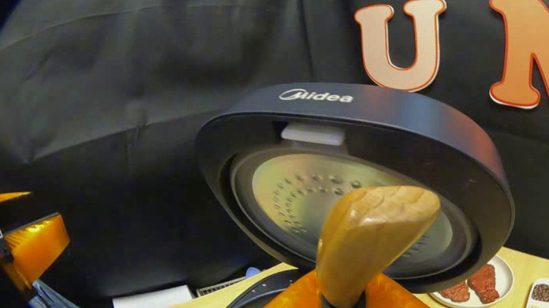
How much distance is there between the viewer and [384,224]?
0.070 meters

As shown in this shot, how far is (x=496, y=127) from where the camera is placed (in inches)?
15.93

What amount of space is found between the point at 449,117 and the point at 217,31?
0.922 metres

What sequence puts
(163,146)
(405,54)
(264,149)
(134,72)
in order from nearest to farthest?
(264,149) → (405,54) → (134,72) → (163,146)

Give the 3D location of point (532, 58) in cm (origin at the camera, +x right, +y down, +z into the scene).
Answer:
(51.1, -23.6, 27.7)

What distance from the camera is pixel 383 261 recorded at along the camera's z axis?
0.255ft

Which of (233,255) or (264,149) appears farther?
(233,255)

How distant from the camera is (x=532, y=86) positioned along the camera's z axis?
0.980ft

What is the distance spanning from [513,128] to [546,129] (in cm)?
8.3

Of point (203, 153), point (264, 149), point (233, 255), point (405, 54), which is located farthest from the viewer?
point (233, 255)

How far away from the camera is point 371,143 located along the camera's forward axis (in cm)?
8.8

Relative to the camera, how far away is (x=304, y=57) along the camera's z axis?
1.003 meters

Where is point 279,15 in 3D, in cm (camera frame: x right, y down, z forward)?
(-1.6, -64.4, 90.8)

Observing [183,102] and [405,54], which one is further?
[183,102]

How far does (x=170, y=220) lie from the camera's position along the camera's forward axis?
0.864 meters

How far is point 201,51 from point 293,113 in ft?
2.805

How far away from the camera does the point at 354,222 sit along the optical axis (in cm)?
7.4

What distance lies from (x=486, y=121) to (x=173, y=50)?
96.1 centimetres

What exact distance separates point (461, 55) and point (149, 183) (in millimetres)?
1026

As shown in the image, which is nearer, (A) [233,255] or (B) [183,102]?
(B) [183,102]

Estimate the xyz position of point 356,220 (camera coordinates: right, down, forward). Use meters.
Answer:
(0.025, 0.024, 0.074)

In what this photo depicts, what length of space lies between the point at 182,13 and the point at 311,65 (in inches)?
22.99

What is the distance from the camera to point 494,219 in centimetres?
7.5
